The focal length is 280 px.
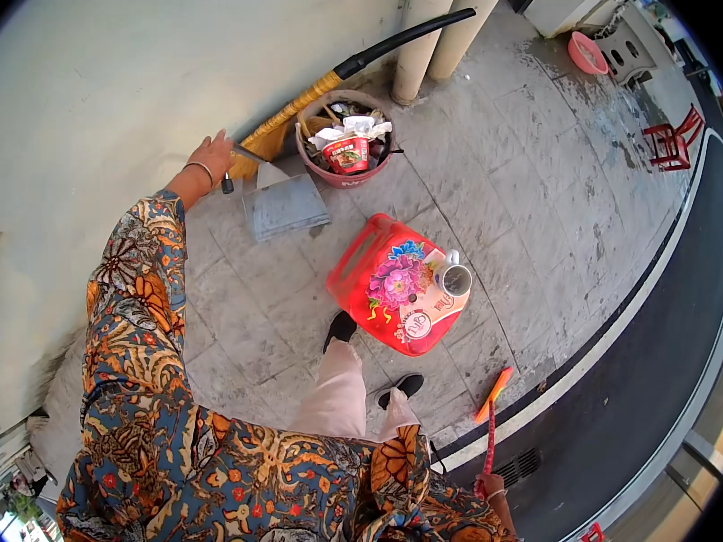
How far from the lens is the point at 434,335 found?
749 millimetres

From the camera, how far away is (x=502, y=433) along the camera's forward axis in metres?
1.41

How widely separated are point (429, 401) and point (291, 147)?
133.9 cm

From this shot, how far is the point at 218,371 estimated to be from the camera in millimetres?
1213

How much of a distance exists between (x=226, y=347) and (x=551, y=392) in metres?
2.01

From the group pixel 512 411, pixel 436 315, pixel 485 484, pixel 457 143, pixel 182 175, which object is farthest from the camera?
pixel 512 411

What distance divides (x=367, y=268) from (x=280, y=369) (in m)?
0.80

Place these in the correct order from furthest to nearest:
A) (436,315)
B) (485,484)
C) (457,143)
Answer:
(457,143) > (436,315) > (485,484)

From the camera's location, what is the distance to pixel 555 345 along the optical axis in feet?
4.26

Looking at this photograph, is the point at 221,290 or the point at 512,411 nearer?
the point at 221,290

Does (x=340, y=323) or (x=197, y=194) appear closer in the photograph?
(x=197, y=194)

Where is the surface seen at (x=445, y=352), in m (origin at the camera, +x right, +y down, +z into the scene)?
(0.408, 0.389, 1.261)

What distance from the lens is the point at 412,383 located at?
121.8 centimetres

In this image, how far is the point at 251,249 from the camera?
1143 millimetres

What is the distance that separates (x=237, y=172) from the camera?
0.90 meters

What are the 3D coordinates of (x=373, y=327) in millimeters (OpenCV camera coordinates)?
(33, 149, 723)

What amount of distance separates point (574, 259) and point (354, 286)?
4.387 feet

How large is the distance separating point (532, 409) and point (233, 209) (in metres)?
2.10

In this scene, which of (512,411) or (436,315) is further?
(512,411)

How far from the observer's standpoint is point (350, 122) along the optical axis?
0.76 meters

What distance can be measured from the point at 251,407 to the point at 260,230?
0.92m

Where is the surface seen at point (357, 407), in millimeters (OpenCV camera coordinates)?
(-8, 338, 631)

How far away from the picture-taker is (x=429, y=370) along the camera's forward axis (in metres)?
1.27
